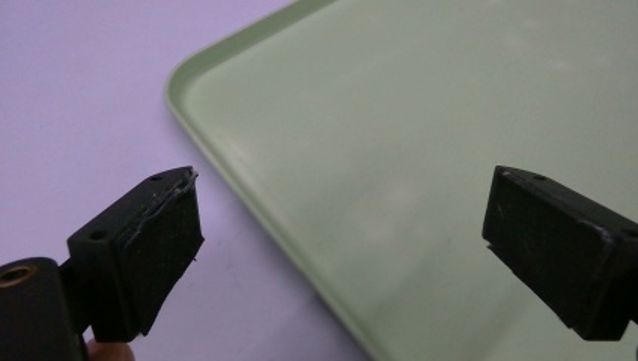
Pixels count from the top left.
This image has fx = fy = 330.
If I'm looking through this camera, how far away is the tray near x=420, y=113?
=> Close to 18.7 cm.
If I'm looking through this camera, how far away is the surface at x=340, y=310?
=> Close to 13.0 cm.
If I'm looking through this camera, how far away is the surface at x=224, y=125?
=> Close to 18.8 cm.
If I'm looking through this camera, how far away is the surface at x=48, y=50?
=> Close to 23.4 cm.
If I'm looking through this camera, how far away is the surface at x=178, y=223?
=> Close to 8.4 cm.
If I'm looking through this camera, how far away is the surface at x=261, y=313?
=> Close to 13.9 cm.
